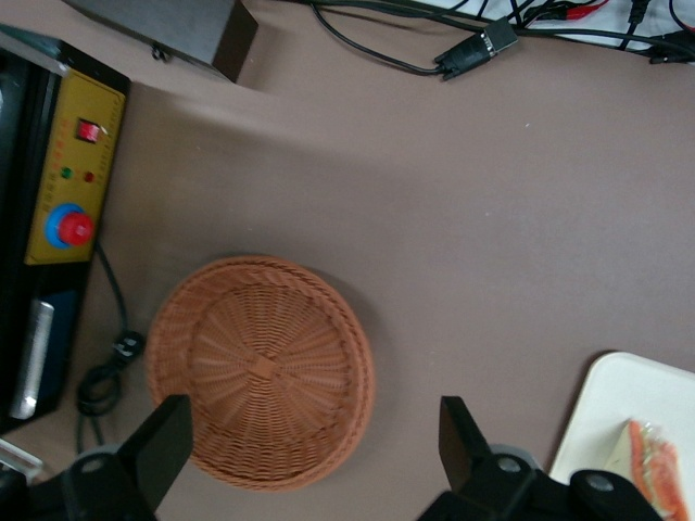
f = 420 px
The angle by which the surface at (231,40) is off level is 88 degrees.
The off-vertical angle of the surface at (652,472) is 20 degrees.
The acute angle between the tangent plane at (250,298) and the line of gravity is 87 degrees.
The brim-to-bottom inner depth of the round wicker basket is 1.7 inches.
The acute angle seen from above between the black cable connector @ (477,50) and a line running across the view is 28 degrees.
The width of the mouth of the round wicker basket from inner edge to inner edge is 10.6 inches.
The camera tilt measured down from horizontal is 80 degrees.
